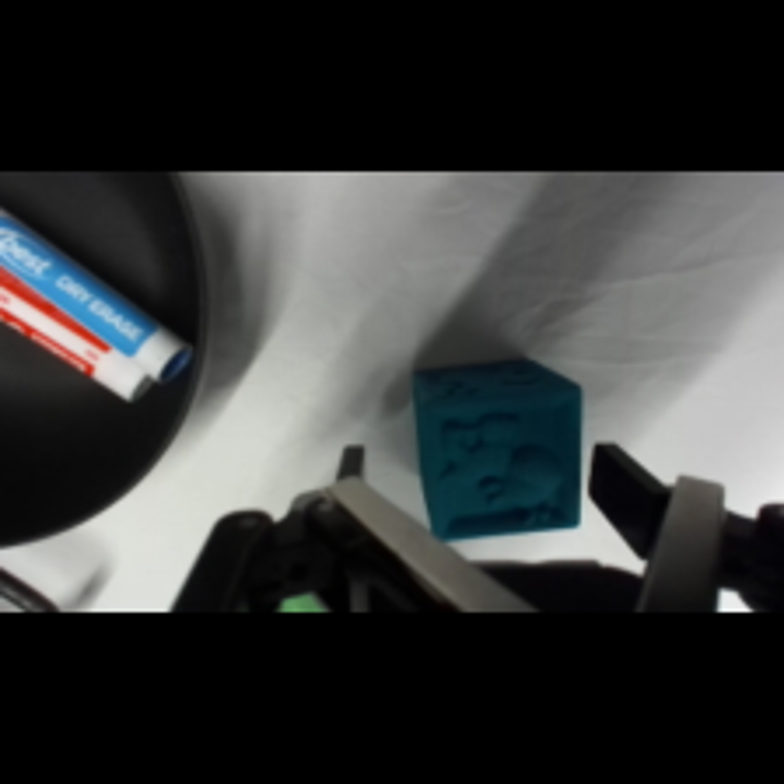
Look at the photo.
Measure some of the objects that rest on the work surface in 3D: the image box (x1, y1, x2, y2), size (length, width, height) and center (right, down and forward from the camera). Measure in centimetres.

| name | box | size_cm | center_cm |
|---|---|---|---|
| teal cube | [413, 360, 581, 542] | [5.8, 5.7, 5.0] | [3.9, 2.0, 17.4] |

